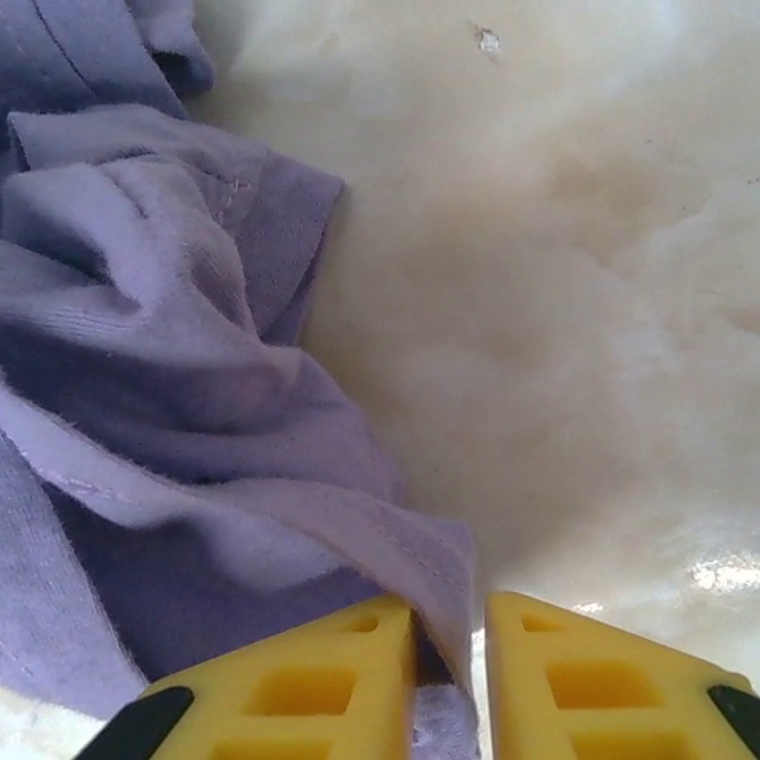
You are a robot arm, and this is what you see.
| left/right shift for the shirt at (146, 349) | 4.4 cm to the left. |
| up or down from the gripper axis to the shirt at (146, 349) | Up. |
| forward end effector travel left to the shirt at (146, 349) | 1.3 cm. |
